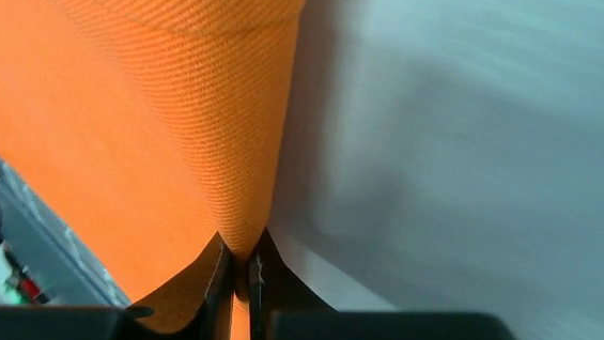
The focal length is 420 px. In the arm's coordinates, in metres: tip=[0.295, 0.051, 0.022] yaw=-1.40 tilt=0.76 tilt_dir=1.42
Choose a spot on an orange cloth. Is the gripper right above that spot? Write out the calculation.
Orange cloth: at (135, 135)
Where the gripper would land: (265, 221)
Error right in the image ~ -0.067 m
Error up in the image ~ 0.014 m
Image right, in the arm's axes = (cos(yaw), sin(yaw)) = (cos(-1.40), sin(-1.40)) = (0.170, -0.985)
Image up, in the arm's axes = (-sin(yaw), cos(yaw)) = (0.985, 0.170)
Move = error right * image right + error up * image up = -0.067 * (0.170, -0.985) + 0.014 * (0.985, 0.170) = (0.002, 0.068) m
Target = tip + move = (0.295, 0.051) + (0.002, 0.068) = (0.297, 0.119) m
Length of the move = sqrt(0.002**2 + 0.068**2) = 0.068 m
Lined up (within 0.02 m)? 0.068 >= 0.02, so no
